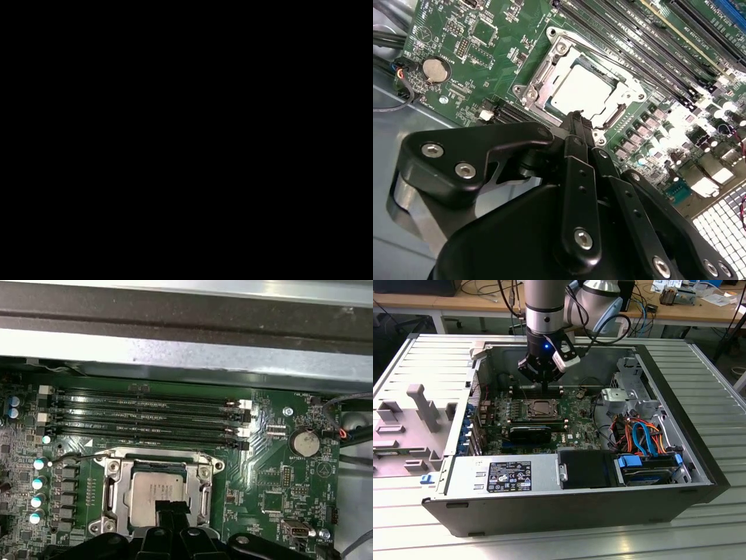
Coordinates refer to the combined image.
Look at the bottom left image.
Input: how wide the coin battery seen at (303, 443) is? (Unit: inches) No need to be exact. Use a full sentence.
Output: For the coin battery seen at (303, 443), the width is 1 inch.
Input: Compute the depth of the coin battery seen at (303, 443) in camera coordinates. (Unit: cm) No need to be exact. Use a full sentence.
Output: Looking through the camera, the coin battery seen at (303, 443) is about 21 centimetres away.
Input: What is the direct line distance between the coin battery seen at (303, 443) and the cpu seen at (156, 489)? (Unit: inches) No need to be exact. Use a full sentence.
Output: Taking depth into account, the coin battery seen at (303, 443) and the cpu seen at (156, 489) are 5 inches apart.
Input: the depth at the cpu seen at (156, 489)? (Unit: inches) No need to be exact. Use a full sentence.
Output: The distance from the camera to the cpu seen at (156, 489) is 8 inches.
